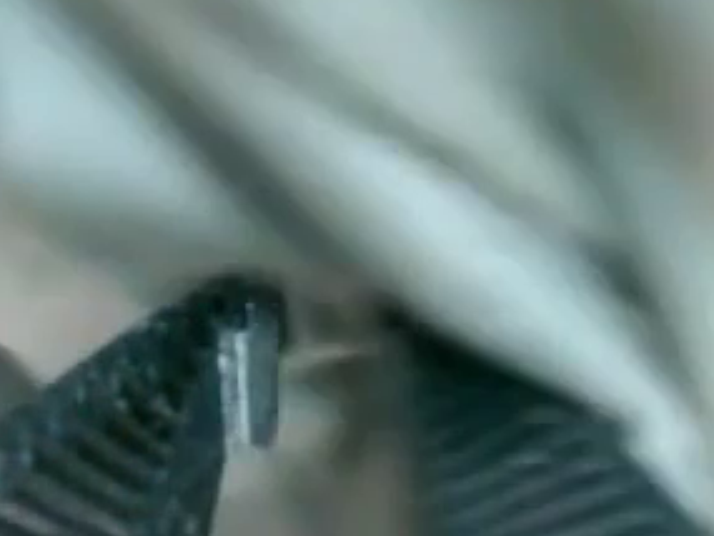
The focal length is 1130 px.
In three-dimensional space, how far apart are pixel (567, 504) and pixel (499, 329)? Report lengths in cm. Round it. 2 centimeters
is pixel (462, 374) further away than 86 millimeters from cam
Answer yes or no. yes
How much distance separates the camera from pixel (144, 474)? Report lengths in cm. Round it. 12 centimeters
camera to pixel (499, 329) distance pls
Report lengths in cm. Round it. 13 centimeters
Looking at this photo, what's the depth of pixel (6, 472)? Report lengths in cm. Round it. 12 centimeters
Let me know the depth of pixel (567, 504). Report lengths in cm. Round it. 11 centimeters
